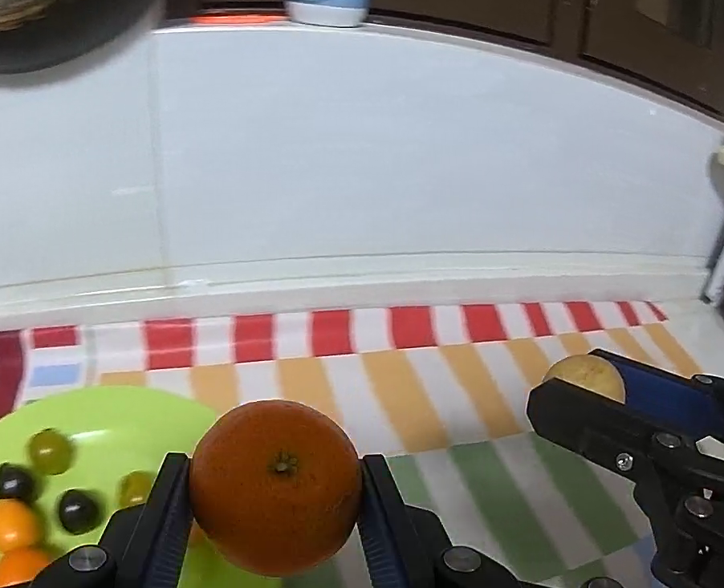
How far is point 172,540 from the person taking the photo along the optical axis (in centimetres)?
8.4

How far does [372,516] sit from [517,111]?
1.266ft

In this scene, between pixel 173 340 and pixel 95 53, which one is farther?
pixel 173 340

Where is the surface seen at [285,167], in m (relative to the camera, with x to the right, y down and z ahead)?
(-0.055, -0.096, 0.360)

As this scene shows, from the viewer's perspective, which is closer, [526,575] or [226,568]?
[226,568]

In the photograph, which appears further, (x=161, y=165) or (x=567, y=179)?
(x=567, y=179)

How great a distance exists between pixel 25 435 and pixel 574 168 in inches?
20.42

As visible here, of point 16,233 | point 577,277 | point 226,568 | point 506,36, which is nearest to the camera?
point 226,568

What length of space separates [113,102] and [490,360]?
364 mm

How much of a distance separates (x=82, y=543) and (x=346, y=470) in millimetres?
211

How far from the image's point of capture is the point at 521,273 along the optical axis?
481 mm

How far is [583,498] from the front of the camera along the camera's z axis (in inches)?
12.06

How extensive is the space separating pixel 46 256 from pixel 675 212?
2.247 feet

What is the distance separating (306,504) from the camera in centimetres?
9.7

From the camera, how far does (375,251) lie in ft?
1.402

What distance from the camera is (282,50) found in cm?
31.1

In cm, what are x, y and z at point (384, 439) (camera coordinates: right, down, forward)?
(1.7, 10.0, 33.3)

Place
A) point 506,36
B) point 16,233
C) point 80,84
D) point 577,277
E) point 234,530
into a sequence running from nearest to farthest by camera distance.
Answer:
point 234,530 → point 80,84 → point 16,233 → point 506,36 → point 577,277

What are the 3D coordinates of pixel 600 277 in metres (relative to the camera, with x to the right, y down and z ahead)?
(0.276, -0.024, 0.520)

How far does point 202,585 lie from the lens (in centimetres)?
21.2

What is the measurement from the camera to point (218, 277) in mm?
390

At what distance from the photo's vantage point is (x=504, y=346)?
1.470ft

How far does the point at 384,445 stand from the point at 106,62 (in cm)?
32.4
